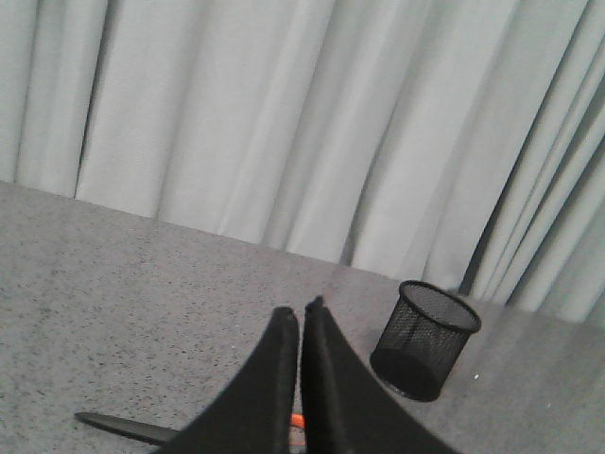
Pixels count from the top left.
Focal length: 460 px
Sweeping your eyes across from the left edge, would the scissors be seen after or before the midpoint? before
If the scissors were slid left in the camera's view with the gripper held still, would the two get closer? no
